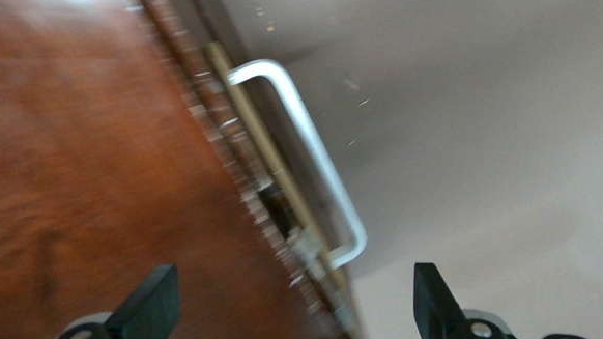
The forward offset of the handle @ 268,69 from the gripper's fingertips along the tool axis is 9.1 cm.
To line the gripper up with the handle @ 268,69, it should move 2.2 cm to the left and 8.6 cm up.
